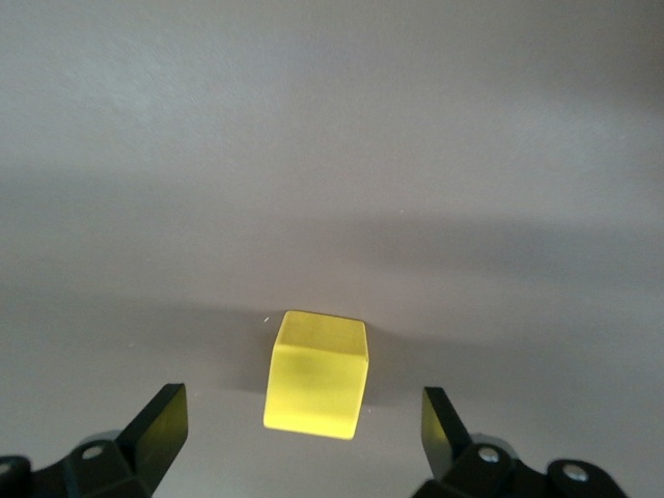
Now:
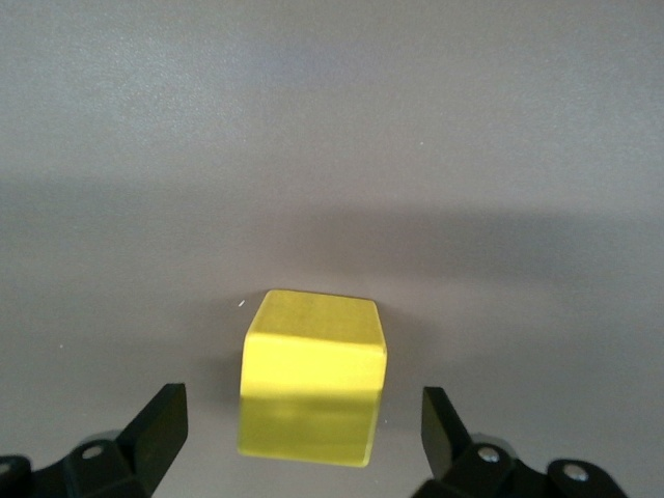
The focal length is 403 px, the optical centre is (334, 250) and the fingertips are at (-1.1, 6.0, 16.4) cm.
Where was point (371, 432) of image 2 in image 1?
[356, 416]
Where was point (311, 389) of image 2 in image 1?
[316, 384]
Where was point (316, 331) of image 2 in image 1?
[321, 344]
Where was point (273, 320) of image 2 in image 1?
[292, 335]
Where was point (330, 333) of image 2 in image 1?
[331, 346]
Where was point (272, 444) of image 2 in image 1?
[287, 420]
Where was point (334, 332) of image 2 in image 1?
[333, 345]
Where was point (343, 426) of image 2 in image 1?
[336, 411]
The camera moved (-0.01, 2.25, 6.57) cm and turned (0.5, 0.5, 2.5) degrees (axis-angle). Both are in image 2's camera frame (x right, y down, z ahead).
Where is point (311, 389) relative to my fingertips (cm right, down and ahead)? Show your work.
Same point in image 1: (316, 384)
Lens distortion: small
With the camera's turn undone = (316, 384) rotated by (-0.5, -0.5, -2.5) degrees = (318, 389)
Parallax in x = 318 - 311 = 7 px, too small to triangulate
Depth ~ 14.1 cm
Right of the camera = (x - centre x) * depth / focal length = (311 - 334) * 14.1 / 403 = -0.8 cm
Down from the camera = (y - centre y) * depth / focal length = (389 - 250) * 14.1 / 403 = 4.9 cm
From the fingertips = (right, down, depth) - fingertips = (-0.8, 4.9, 14.1) - (-1.1, 6.0, 16.4) = (0.3, -1.1, -2.3) cm
Is that point where the fingertips would close? maybe
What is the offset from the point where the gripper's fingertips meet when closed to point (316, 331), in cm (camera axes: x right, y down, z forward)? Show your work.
Same point in image 1: (321, 344)
Lens distortion: small
With the camera's turn undone = (321, 344) rotated by (-0.5, -0.5, -2.5) degrees = (322, 348)
Parallax in y = 348 - 331 = 17 px
Pixels from centre = 348 - 250 = 98 px
Depth = (focal length * move down - pixels from centre * move ahead) / parallax = (403 * 2.25 - 98 * 6.57) / 17 = (906.75 - 643.86) / 17 = 262.89 / 17 = 15.5 cm
Right of the camera = (x - centre x) * depth / focal length = (316 - 334) * 15.5 / 403 = -0.7 cm
Down from the camera = (y - centre y) * depth / focal length = (331 - 250) * 15.5 / 403 = 3.1 cm
From the fingertips = (right, down, depth) - fingertips = (-0.7, 3.1, 15.5) - (-1.1, 6.0, 16.4) = (0.4, -2.9, -0.9) cm
Is that point where the fingertips would close? no
